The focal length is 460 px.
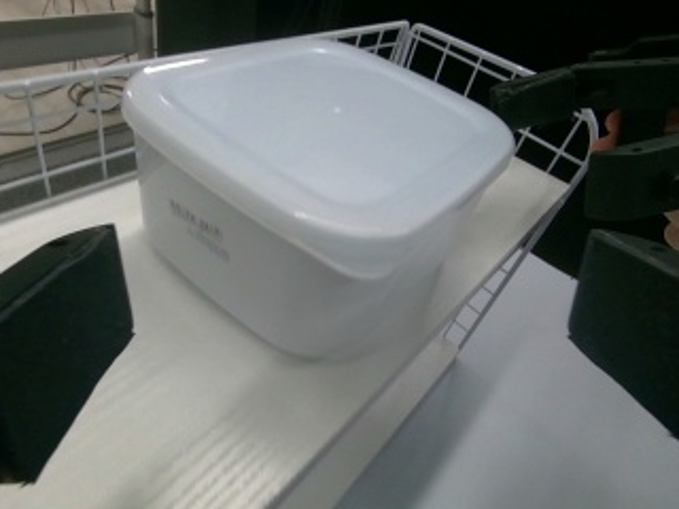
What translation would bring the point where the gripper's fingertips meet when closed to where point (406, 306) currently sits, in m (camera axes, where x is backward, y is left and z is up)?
(-0.077, -0.022, -0.019)

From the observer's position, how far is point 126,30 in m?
0.91

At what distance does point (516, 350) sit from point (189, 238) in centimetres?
39.7

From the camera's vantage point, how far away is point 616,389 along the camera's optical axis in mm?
465

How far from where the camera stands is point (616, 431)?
0.43 meters

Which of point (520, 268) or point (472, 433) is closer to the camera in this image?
point (472, 433)

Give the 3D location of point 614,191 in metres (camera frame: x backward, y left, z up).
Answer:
(-0.151, -0.088, 0.020)

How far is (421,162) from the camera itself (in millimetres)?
174

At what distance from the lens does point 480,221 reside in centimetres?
25.3

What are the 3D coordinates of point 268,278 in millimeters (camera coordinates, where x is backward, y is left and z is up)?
(-151, 24, -8)

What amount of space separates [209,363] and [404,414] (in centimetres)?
25.3

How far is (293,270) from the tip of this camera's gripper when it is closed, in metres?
0.04

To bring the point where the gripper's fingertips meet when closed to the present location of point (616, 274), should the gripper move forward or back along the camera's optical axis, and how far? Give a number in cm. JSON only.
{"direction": "back", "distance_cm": 4.0}

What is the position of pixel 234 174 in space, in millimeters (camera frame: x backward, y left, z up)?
(-137, 32, 24)

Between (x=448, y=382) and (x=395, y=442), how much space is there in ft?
0.28

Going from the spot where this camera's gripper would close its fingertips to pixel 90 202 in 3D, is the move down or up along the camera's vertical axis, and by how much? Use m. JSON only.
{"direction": "up", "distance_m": 0.025}

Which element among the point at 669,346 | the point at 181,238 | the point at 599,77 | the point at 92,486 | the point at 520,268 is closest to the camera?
the point at 669,346

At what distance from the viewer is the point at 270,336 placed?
160 mm

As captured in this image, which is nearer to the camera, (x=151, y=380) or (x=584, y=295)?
(x=584, y=295)

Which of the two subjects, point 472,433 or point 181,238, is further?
point 472,433

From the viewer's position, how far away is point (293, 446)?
0.14 metres

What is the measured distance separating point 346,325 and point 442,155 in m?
0.08

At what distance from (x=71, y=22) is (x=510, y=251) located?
938mm

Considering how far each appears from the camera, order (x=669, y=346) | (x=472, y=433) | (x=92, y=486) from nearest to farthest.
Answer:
(x=669, y=346)
(x=92, y=486)
(x=472, y=433)

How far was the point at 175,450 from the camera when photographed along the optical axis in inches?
5.08

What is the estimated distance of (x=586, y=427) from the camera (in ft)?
1.39

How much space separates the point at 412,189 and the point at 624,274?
0.09 meters
